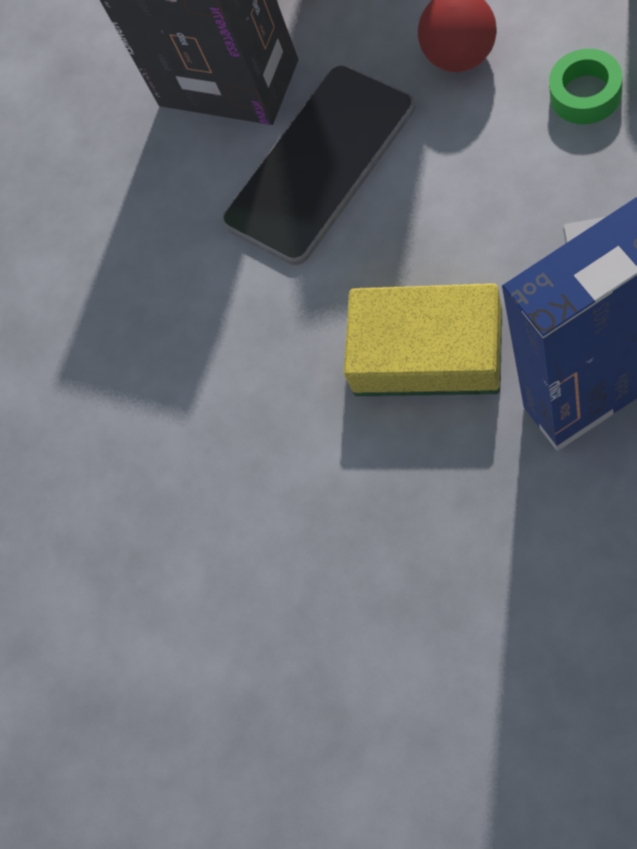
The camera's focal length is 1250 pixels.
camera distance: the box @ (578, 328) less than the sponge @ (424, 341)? Yes.
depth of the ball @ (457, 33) 34.5 inches.
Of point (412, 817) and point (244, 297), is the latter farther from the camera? Yes.
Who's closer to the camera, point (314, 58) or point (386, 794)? Point (386, 794).
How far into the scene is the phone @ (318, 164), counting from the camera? 35.9 inches.
